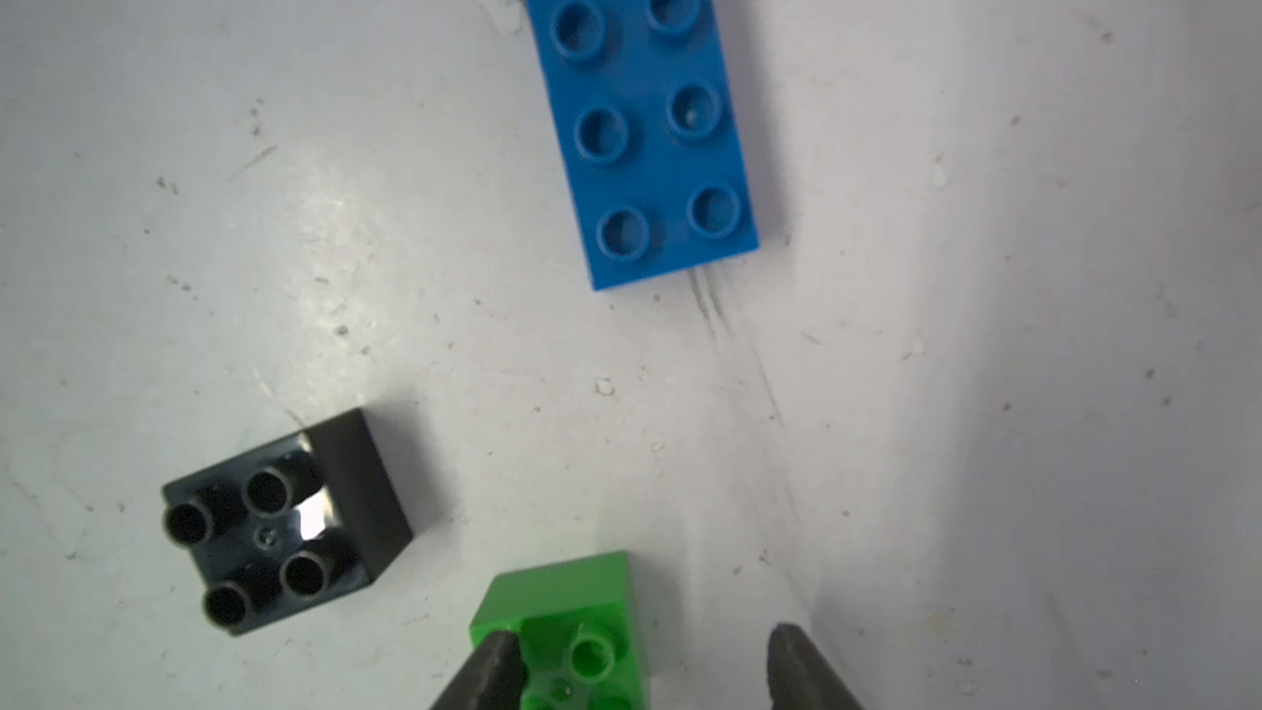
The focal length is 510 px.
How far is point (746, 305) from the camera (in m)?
0.11
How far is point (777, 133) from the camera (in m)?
0.11
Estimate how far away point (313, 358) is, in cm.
11.3
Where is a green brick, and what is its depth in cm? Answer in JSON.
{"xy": [567, 598], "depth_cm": 10.3}
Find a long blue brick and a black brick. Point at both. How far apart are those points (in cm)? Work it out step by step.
Long blue brick: at (645, 103), depth: about 9.0 cm
Black brick: at (283, 522), depth: about 9.9 cm
Gap in the image plane: about 10.0 cm
Depth gap = 9.9 - 9.0 = 0.9 cm
Distance = sqrt(gap in the image plane^2 + depth gap^2) = sqrt(10.0^2 + 0.9^2) = 10.0 cm
